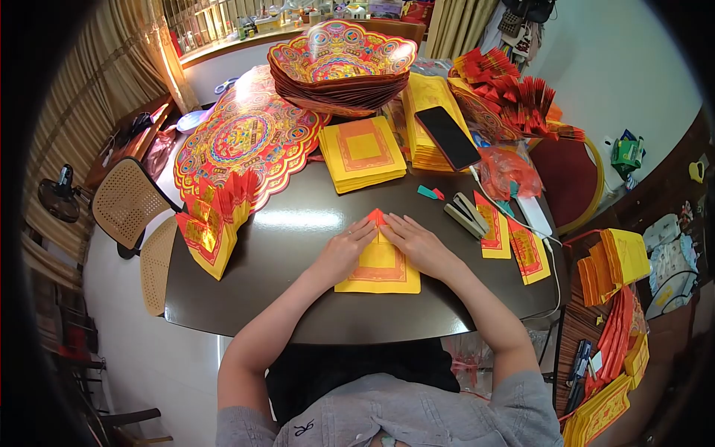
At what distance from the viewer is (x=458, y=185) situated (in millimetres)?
528

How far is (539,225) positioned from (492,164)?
204 mm

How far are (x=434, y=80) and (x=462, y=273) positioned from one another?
0.59m

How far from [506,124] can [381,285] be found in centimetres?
52.0

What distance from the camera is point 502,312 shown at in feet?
1.09

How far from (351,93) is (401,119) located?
0.20 meters

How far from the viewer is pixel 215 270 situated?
380 millimetres

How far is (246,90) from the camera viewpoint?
1262 millimetres

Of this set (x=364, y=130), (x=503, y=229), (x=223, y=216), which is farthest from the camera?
(x=364, y=130)

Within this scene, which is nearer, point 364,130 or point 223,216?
point 223,216

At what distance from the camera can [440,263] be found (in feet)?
1.25

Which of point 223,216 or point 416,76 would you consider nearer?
point 223,216

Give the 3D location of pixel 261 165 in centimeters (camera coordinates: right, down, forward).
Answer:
(-27.3, -15.2, 49.4)

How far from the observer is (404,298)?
16.09 inches

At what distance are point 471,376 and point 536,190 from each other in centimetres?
95.8

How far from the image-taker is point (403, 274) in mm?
421

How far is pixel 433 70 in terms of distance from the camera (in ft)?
2.41

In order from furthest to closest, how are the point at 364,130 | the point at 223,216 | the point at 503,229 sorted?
the point at 364,130 > the point at 503,229 > the point at 223,216

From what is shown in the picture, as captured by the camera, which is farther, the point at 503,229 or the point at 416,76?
the point at 416,76

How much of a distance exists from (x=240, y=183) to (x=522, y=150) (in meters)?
0.81

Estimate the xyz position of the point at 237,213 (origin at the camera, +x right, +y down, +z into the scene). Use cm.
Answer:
(-27.5, -2.8, 40.4)

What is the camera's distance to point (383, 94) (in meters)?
0.47

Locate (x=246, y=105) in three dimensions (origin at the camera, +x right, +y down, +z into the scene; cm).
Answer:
(-41.5, -39.6, 58.2)
